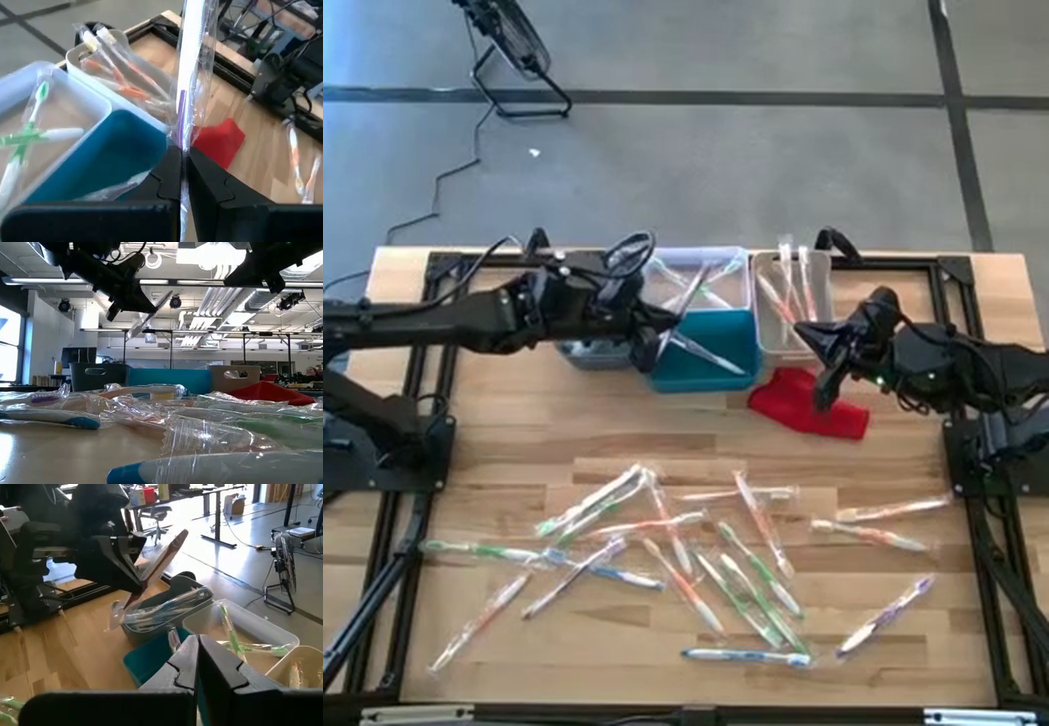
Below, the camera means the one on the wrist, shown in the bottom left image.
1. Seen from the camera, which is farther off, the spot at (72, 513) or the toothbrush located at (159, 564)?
the spot at (72, 513)
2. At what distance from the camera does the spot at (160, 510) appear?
about 3287 mm
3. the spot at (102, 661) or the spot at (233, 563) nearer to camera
the spot at (102, 661)
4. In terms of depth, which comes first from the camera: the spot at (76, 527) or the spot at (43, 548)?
the spot at (43, 548)
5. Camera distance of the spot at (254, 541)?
about 3152 mm
